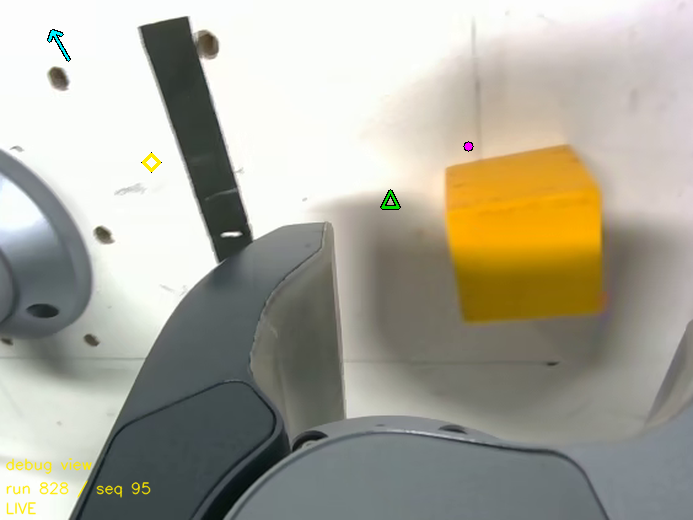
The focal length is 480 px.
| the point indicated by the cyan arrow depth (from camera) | 170 millimetres |
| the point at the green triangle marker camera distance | 180 millimetres |
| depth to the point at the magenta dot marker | 165 millimetres |
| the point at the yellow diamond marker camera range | 189 millimetres |
